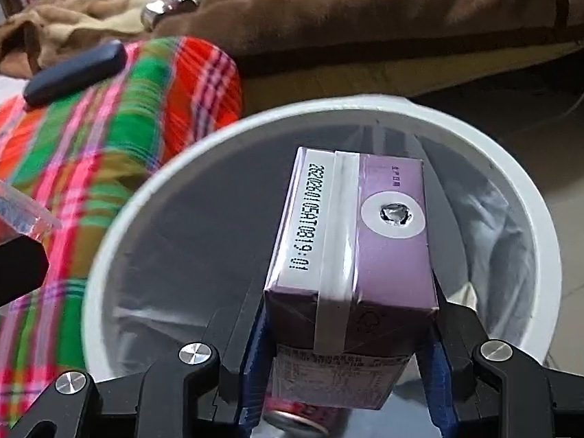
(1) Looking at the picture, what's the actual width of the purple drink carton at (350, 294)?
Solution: 3.4 centimeters
